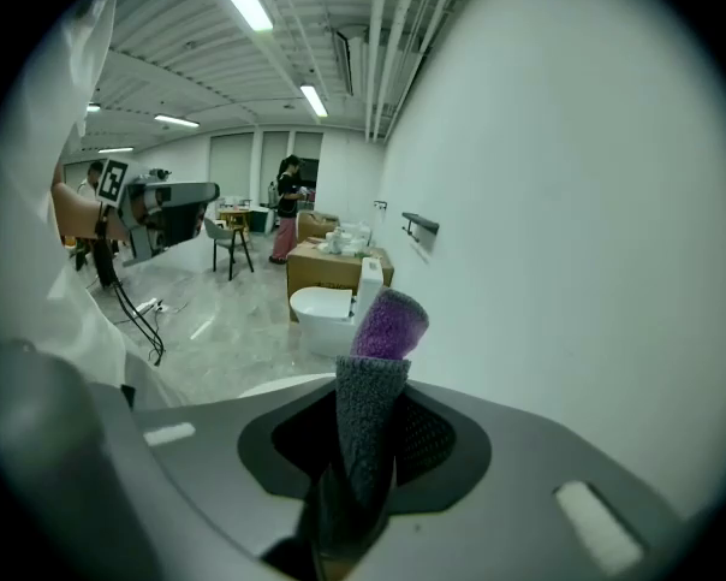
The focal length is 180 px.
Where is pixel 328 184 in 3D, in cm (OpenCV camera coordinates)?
(-86.6, -263.5, 412.3)

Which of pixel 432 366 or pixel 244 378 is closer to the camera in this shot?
pixel 432 366

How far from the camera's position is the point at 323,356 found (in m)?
1.371

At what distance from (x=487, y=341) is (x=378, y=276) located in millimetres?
753

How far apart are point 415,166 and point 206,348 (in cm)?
213.0

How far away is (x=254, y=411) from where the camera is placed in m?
0.057

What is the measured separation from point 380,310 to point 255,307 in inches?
77.80

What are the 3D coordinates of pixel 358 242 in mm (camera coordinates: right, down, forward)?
(-37, -416, 1539)

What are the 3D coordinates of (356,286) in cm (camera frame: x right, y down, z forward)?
(-5.4, -3.0, 147.5)

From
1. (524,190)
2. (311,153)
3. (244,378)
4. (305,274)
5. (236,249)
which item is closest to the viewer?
(524,190)

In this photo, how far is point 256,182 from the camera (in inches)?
158.35

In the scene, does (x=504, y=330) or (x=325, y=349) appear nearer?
(x=504, y=330)

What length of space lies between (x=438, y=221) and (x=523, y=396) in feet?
2.294

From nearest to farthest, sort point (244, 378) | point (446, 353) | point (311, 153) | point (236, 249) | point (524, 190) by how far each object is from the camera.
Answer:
1. point (524, 190)
2. point (446, 353)
3. point (244, 378)
4. point (236, 249)
5. point (311, 153)

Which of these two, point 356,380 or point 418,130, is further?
point 418,130

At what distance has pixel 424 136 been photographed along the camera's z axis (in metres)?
1.000

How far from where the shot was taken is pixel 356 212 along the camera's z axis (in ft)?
14.334

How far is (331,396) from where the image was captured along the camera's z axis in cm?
8.4

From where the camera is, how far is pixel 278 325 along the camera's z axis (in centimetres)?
157.0

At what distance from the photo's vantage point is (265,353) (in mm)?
1278

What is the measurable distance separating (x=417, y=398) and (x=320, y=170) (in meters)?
5.070

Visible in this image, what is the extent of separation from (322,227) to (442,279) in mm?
3348

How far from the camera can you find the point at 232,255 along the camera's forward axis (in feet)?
6.544
